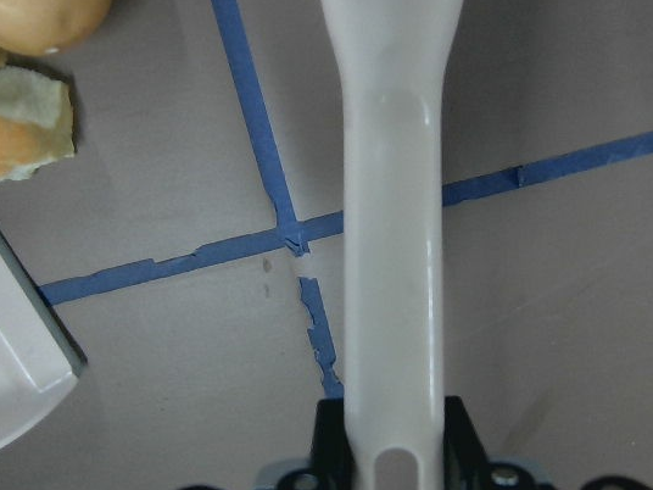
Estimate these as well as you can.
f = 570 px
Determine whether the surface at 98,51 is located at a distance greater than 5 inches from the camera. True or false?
True.
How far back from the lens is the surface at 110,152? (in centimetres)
About 22.6 centimetres.
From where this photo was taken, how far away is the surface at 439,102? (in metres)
About 0.143 metres.
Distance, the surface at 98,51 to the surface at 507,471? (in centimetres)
About 19.8 centimetres.
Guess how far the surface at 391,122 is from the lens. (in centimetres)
About 14.0 centimetres.
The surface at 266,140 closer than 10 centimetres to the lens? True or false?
False.
